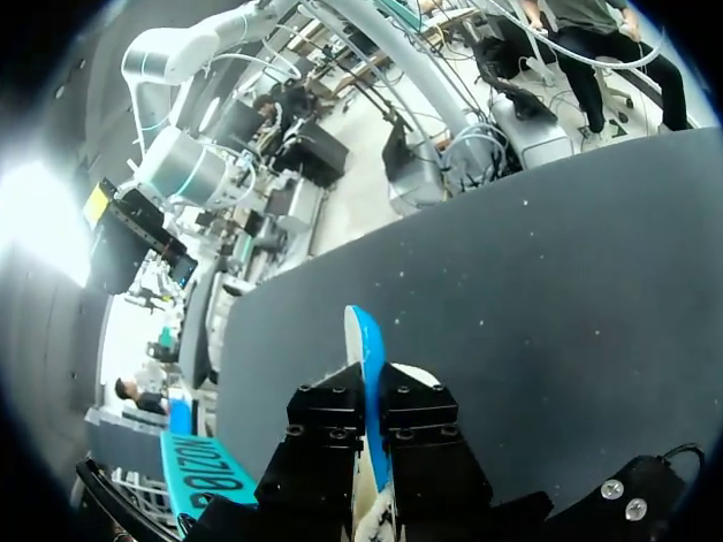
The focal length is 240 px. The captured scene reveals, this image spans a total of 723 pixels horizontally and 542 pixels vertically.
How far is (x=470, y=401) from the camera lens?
133 millimetres

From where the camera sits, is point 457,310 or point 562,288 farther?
point 457,310

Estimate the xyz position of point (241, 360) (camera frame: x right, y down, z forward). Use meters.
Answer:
(-0.243, 0.177, 0.423)

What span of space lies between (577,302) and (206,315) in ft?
4.25

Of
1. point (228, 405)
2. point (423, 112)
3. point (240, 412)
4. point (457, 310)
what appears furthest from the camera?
point (423, 112)

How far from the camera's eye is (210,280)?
110.1cm

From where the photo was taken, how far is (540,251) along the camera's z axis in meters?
0.14

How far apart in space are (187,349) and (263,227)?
134.5cm

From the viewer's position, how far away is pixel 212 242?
3173 millimetres

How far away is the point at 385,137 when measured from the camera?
6.103ft

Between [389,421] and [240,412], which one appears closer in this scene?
[389,421]

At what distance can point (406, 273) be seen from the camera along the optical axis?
21.6cm

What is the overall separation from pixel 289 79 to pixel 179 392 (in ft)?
14.37

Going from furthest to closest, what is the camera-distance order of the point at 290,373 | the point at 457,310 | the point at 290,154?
the point at 290,154, the point at 290,373, the point at 457,310

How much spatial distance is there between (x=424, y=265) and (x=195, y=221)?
3780 millimetres

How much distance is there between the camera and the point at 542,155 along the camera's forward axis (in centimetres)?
60.8

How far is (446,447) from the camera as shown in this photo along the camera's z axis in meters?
0.06

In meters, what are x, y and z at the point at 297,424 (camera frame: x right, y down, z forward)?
(-0.023, 0.053, 0.071)

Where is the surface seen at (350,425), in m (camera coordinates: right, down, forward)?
(-0.004, 0.051, 0.070)

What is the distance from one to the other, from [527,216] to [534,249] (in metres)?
0.03

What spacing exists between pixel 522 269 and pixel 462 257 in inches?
2.00

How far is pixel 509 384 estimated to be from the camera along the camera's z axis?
0.393 ft

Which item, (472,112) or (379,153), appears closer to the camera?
(472,112)
